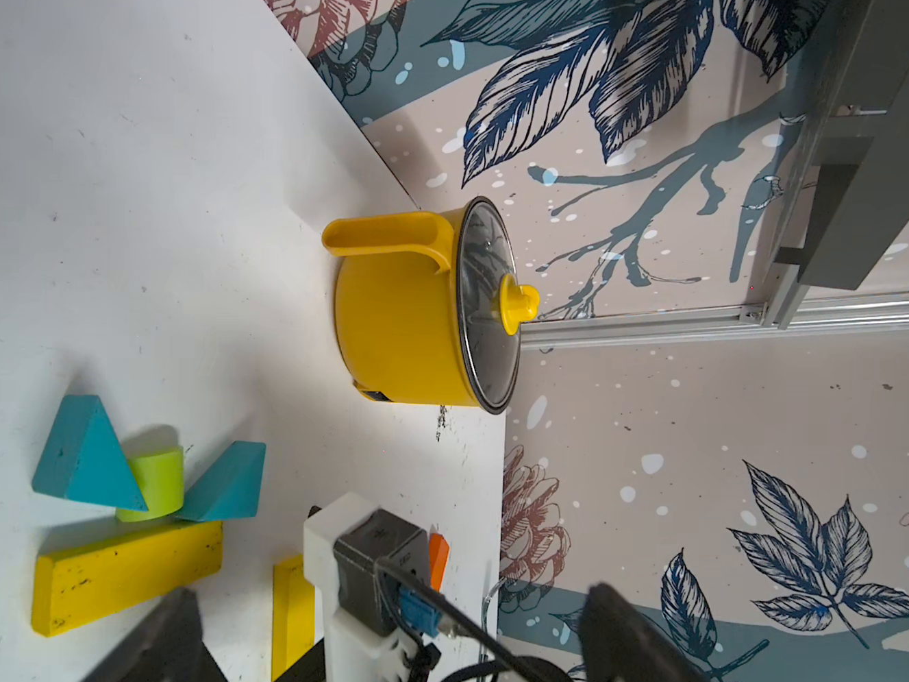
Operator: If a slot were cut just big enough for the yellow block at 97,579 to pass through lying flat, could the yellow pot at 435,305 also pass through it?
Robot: no
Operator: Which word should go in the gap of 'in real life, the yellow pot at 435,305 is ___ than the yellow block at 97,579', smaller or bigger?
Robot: bigger
